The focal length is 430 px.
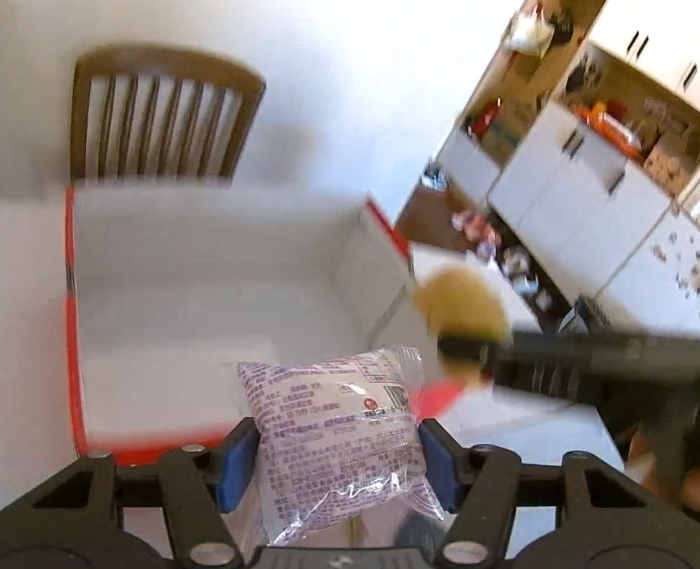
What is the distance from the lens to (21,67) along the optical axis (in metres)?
0.695

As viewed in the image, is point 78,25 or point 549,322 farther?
point 549,322

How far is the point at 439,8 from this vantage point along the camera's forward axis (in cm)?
95.6

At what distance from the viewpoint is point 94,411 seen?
266 mm

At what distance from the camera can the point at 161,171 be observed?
1.031m

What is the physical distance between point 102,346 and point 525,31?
307.7 cm

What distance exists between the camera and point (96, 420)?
0.861ft

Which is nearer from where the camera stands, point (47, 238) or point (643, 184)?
point (47, 238)

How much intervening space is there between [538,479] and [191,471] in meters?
0.079

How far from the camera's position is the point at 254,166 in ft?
3.802

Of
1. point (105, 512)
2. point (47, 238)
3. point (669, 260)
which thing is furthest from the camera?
point (669, 260)

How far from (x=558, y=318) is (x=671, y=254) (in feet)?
2.484

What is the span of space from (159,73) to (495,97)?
2525 mm

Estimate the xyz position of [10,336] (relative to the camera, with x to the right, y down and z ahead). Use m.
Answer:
(-0.278, 0.035, 0.271)

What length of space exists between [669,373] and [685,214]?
206.2 cm

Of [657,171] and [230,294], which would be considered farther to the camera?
[657,171]

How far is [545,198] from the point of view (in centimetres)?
228.1

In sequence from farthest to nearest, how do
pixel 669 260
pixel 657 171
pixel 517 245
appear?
pixel 517 245 > pixel 657 171 > pixel 669 260

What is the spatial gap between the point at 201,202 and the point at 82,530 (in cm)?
31.9

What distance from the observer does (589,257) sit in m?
2.030

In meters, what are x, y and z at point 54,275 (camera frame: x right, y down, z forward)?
(-0.273, -0.014, 0.333)

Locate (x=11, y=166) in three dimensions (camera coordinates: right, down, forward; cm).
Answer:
(-88.3, -33.5, 84.7)

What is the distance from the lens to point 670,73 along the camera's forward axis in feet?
5.065
